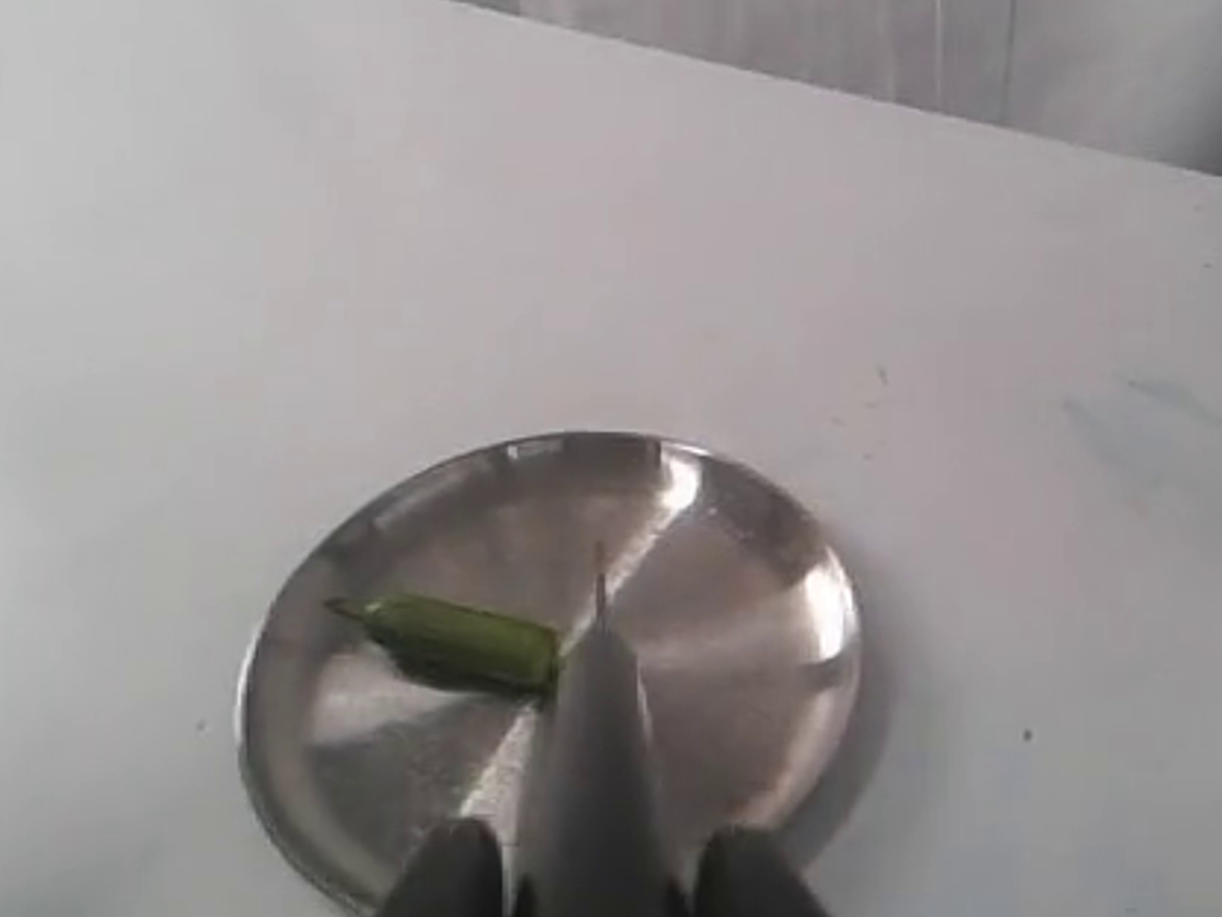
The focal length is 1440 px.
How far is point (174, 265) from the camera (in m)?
0.86
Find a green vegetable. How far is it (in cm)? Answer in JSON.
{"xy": [445, 642], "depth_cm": 60.3}
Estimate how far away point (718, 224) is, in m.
0.77
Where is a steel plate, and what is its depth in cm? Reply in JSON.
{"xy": [729, 589], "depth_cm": 60.1}
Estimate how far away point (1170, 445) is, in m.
0.61
